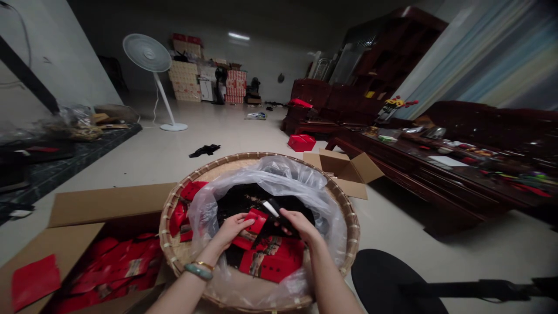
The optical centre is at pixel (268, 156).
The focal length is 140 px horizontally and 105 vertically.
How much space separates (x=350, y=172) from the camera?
1.193 meters

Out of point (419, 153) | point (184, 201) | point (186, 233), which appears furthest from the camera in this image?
point (419, 153)

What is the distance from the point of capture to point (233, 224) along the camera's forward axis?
0.382 m

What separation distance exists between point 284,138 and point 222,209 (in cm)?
183.9

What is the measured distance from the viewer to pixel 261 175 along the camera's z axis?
1.525 feet

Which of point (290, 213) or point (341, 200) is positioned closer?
point (290, 213)

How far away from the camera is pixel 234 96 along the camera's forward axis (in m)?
4.562

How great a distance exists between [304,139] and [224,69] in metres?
3.825

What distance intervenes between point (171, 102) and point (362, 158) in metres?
5.246

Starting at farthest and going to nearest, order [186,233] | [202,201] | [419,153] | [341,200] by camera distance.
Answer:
[419,153]
[341,200]
[186,233]
[202,201]

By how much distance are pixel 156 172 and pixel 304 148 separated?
1.686 metres

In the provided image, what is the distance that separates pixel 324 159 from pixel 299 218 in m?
1.551

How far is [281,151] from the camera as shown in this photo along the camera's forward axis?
1.784 meters

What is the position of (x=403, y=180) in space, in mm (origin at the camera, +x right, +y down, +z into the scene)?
(1147, 269, 1158)

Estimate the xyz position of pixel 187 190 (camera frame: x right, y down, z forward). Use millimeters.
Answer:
(-301, 164, 501)

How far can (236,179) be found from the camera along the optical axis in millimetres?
442

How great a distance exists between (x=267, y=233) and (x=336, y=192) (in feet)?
1.206

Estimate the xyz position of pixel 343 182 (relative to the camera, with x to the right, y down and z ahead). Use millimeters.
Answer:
(491, 228, 896)

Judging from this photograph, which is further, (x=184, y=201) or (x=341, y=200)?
(x=341, y=200)

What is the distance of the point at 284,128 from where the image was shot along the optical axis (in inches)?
97.72

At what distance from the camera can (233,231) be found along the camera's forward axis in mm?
360

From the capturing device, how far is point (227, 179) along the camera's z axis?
18.09 inches

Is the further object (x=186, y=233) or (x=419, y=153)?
(x=419, y=153)
